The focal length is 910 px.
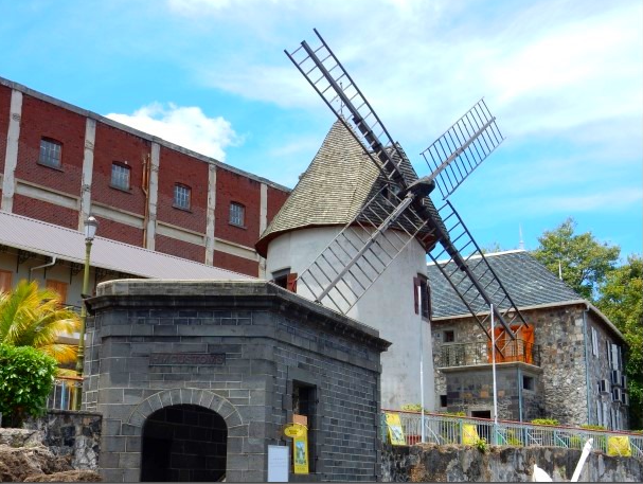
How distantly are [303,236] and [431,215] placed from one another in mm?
4334

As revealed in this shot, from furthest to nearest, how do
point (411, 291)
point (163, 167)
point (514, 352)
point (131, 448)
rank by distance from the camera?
point (163, 167) → point (514, 352) → point (411, 291) → point (131, 448)

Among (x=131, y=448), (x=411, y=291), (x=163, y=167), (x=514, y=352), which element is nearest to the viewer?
(x=131, y=448)

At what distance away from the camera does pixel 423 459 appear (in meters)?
21.8

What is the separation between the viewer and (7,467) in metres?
12.4

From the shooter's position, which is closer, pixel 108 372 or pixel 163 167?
pixel 108 372

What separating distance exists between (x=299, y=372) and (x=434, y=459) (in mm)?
7012

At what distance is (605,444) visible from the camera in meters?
27.8

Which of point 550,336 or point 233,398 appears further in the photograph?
point 550,336

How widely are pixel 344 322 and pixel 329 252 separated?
934 cm

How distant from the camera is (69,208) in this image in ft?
123

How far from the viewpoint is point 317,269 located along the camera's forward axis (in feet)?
89.4

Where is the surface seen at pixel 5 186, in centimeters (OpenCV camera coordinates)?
(-1220, -213, 3526)

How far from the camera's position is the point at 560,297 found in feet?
117

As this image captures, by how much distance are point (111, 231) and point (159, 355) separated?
24.5 m

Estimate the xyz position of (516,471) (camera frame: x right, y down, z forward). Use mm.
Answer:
(5101, 6016, 23907)

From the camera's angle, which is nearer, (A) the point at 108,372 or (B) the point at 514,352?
(A) the point at 108,372

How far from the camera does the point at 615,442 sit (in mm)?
27896

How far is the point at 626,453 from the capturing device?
27866 mm

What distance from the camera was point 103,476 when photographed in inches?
580

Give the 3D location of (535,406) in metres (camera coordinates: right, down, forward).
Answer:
(8.04, 6.17, 34.33)

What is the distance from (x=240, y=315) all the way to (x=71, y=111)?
25135mm

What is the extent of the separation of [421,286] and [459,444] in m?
7.44
